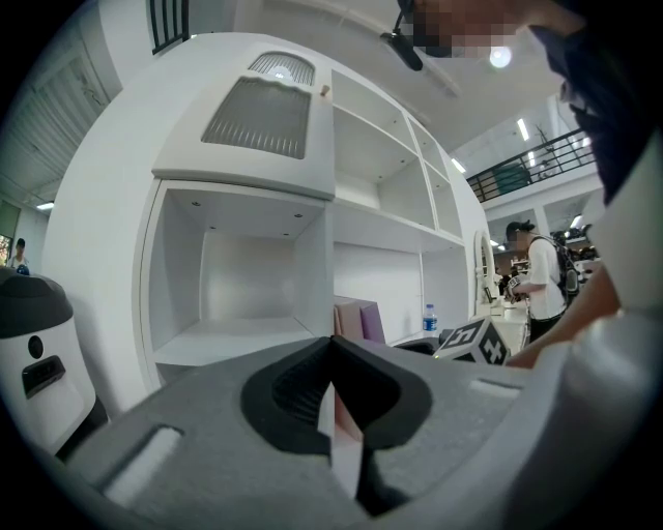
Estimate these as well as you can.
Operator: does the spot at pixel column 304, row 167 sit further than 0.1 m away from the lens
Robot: Yes.
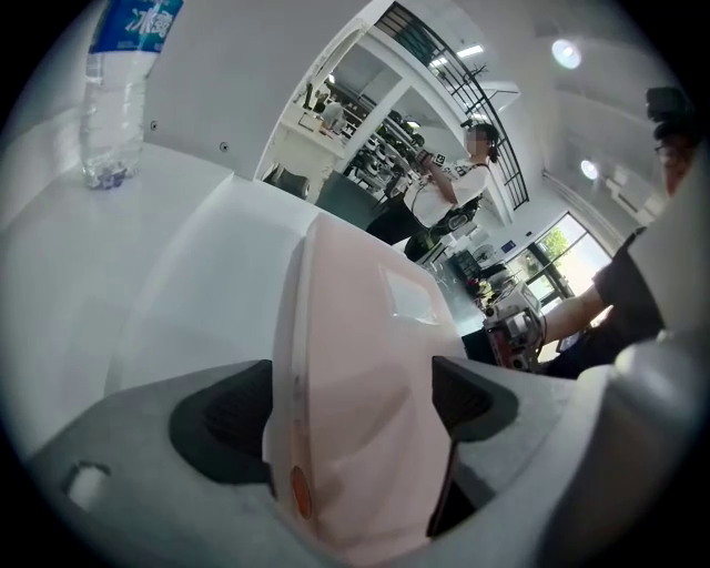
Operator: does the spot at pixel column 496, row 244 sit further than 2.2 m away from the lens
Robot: Yes.
